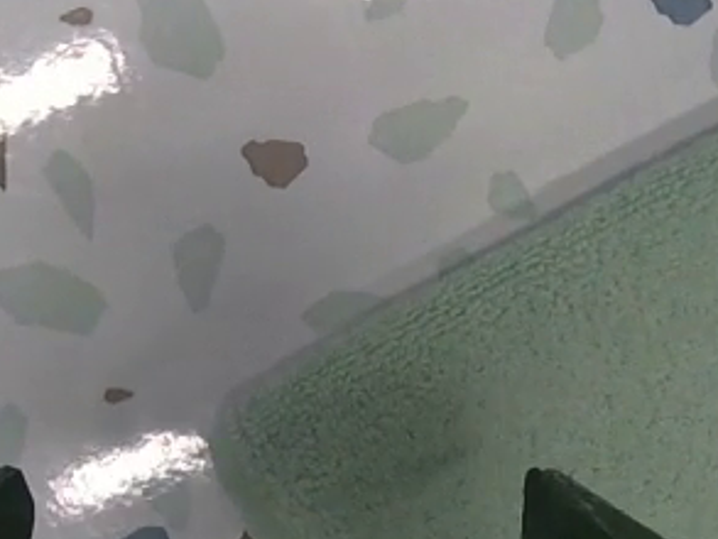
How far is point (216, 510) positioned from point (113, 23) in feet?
0.297

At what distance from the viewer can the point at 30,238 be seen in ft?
0.548

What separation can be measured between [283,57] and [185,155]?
2.4cm

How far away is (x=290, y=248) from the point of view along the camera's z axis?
0.170 m

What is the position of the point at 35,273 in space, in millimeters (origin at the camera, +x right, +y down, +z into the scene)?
(-58, 1, 168)

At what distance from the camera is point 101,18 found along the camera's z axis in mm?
160

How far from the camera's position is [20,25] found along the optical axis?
0.159 m

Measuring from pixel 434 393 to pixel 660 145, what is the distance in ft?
0.195

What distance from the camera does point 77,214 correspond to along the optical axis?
0.167 meters

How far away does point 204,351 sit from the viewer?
17.3cm

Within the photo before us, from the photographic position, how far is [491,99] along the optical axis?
16.7cm

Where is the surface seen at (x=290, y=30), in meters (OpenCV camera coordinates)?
(-0.012, -0.040, 0.162)

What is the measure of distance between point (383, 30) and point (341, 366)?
60 millimetres

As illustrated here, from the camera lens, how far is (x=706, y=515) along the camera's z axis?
0.613ft

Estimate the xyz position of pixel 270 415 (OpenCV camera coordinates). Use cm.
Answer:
(-1.7, 2.7, 17.7)

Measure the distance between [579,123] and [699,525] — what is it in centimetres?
8.3

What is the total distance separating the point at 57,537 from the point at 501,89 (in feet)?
0.385

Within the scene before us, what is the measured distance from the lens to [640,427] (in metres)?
0.182
